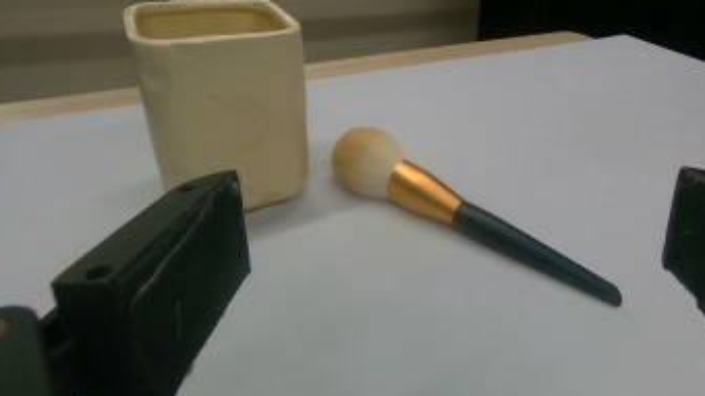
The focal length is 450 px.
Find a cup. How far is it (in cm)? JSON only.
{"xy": [216, 48], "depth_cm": 21.4}
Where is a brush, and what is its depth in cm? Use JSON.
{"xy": [376, 173], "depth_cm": 28.1}
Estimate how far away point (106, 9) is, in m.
1.237
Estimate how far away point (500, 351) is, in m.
0.204
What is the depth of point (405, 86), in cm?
46.5
